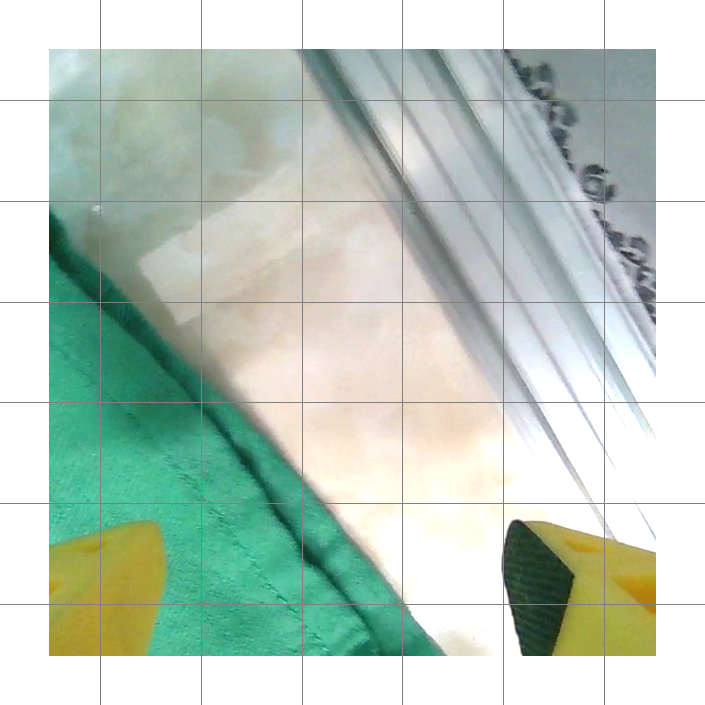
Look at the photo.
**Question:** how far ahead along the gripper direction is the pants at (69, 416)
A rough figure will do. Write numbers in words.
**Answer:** Three centimetres.

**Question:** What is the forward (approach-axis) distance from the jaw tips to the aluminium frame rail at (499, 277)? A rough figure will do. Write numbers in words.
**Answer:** Six centimetres.

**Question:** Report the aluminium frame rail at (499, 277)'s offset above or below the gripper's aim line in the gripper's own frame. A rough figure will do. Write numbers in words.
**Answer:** Three centimetres up.

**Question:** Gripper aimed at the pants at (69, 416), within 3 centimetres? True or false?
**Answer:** False.

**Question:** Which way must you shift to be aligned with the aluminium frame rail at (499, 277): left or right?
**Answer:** Right.

